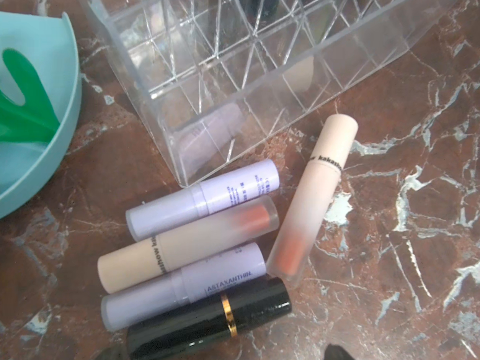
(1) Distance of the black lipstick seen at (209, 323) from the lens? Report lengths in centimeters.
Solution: About 12.1 centimeters from the camera.
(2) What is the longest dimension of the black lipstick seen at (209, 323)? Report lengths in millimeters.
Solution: Looks like 79 millimeters.
